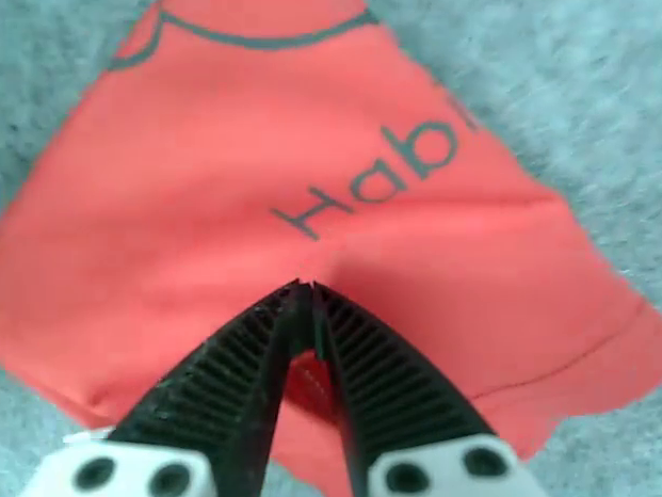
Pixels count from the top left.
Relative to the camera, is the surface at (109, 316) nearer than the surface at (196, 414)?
No
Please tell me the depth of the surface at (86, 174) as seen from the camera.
14.6 cm
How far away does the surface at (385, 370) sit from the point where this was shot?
10.0 cm
